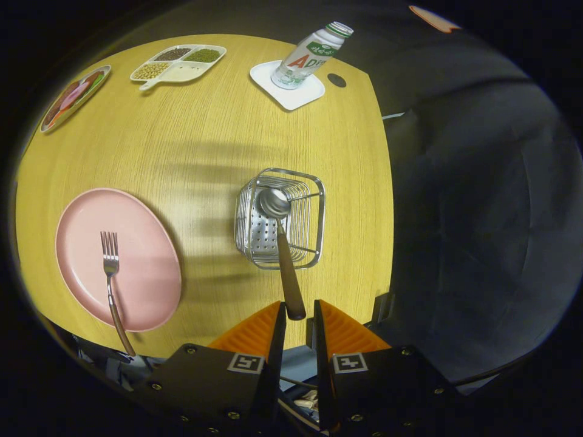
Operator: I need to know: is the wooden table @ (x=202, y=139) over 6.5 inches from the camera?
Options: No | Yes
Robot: Yes
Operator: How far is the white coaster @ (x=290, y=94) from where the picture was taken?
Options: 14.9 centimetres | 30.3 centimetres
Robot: 30.3 centimetres
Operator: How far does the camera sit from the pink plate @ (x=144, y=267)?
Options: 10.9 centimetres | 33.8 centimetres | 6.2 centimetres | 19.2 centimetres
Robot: 19.2 centimetres
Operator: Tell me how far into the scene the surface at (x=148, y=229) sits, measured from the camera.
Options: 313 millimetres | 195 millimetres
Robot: 195 millimetres
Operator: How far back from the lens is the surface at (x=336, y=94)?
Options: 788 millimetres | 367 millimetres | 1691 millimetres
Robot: 367 millimetres
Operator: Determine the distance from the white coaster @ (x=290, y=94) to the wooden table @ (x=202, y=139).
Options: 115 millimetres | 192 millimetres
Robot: 192 millimetres
